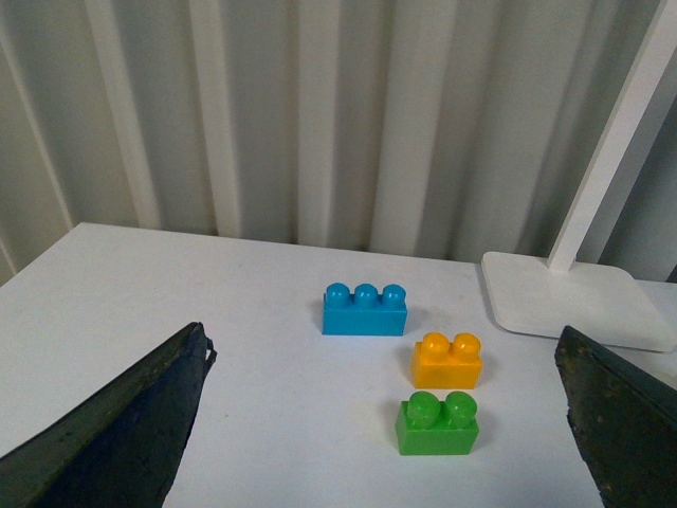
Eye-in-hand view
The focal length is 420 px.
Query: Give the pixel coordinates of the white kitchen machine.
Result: I can't spot any white kitchen machine.
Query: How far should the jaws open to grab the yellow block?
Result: 70 mm
